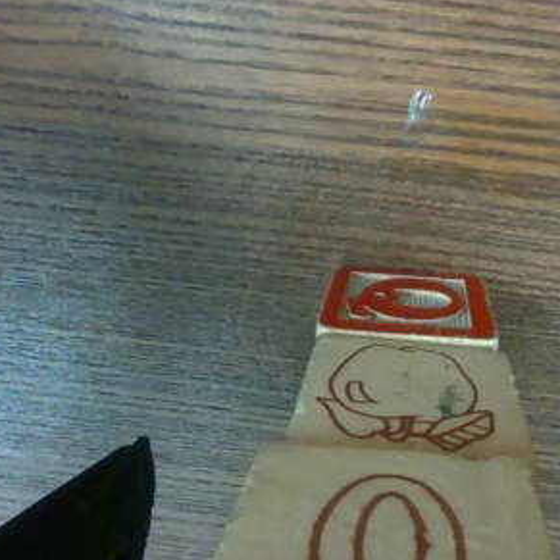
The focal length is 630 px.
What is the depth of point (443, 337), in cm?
10.0
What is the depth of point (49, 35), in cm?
11.9
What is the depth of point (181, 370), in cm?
14.0
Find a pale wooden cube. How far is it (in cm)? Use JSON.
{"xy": [362, 522], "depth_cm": 5.7}
